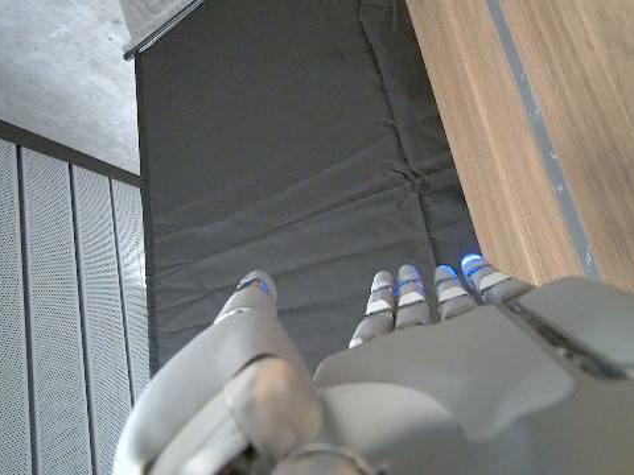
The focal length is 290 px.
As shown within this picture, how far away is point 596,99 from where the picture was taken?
162 mm

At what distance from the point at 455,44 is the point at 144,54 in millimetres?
1074

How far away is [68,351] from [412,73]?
1583 mm

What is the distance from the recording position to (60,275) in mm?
1334

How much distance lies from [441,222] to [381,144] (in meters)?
0.204

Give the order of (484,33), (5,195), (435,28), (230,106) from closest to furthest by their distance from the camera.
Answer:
(484,33), (435,28), (230,106), (5,195)

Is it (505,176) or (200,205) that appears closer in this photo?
(505,176)

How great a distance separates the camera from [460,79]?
0.372 metres

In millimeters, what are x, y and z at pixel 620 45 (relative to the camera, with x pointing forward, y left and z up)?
(140, -149, 86)

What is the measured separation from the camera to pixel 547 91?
20.4 cm

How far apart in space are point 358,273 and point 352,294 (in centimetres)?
4.6

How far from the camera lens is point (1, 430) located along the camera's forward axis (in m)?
1.014

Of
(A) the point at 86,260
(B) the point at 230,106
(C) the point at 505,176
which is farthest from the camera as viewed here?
(A) the point at 86,260

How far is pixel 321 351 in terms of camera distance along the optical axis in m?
0.657

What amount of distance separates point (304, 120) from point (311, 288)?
37.9cm

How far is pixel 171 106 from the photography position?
3.136 ft

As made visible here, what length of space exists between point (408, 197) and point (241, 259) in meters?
0.439

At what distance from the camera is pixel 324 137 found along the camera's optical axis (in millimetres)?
707

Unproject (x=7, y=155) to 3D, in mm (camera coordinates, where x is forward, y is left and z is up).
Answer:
(1319, 1297, 315)

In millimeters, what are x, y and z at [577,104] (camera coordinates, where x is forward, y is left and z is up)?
(178, -163, 76)

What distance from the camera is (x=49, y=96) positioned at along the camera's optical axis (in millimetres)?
1270

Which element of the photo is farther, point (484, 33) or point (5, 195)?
point (5, 195)

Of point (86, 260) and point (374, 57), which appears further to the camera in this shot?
point (86, 260)
